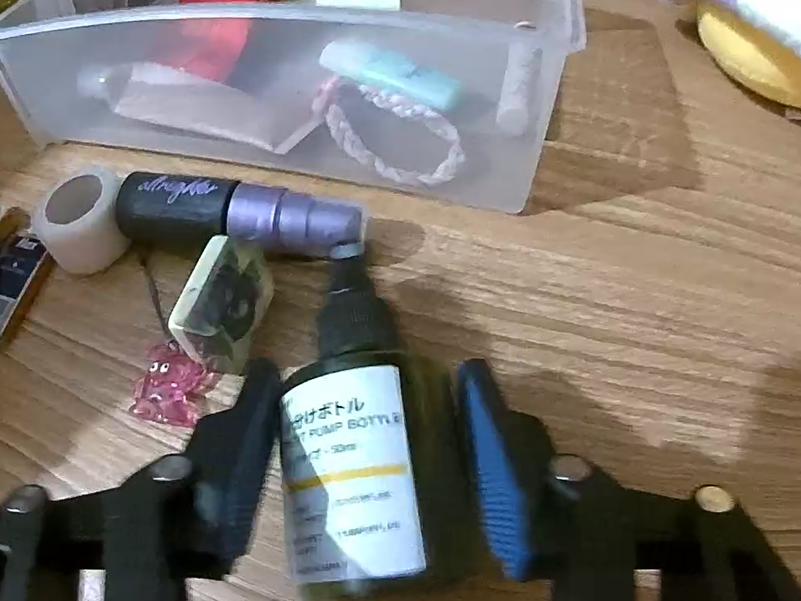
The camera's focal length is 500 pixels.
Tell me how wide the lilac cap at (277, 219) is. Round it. That'd be about 2cm.
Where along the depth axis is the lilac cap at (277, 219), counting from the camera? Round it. 16cm from the camera.
